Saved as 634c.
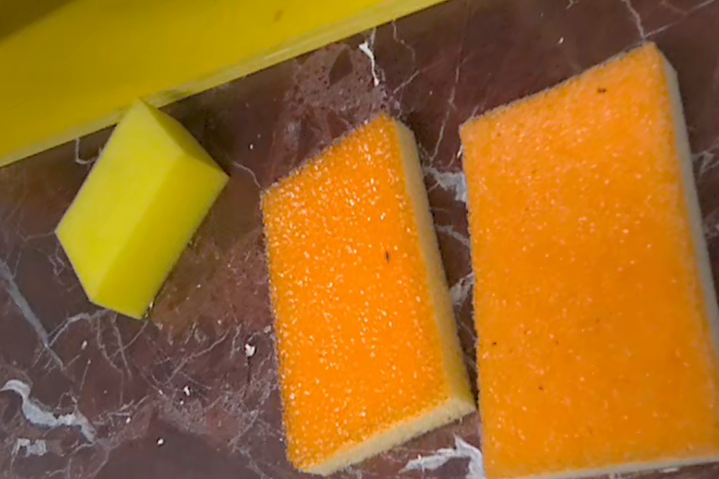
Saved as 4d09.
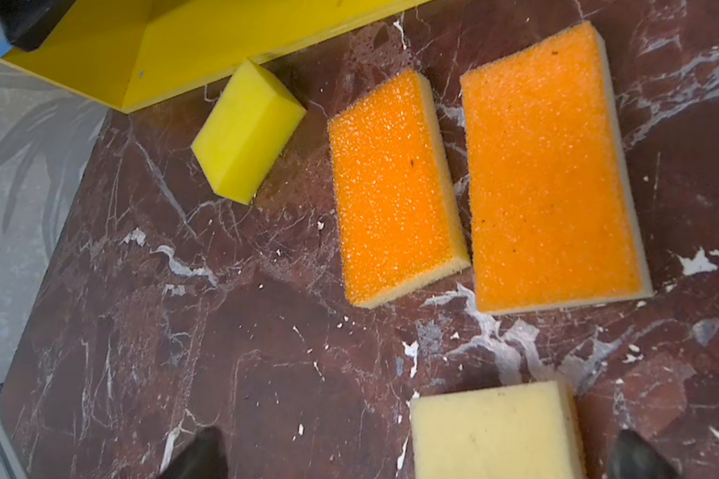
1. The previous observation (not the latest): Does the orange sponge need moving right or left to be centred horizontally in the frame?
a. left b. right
a. left
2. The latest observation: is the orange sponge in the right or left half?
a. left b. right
b. right
